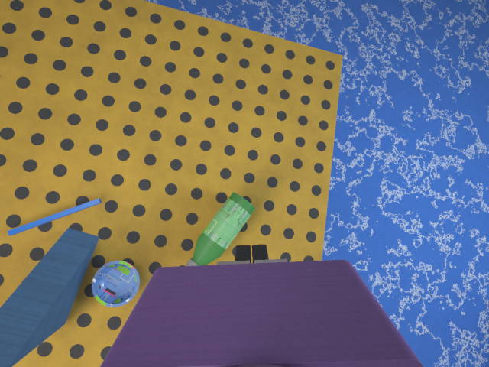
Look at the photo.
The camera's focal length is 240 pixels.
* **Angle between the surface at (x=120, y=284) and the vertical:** 90°
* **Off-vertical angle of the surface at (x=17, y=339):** 50°
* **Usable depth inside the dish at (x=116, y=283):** 1.4 cm
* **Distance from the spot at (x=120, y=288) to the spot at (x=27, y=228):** 18.5 cm
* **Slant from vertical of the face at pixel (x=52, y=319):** 0°
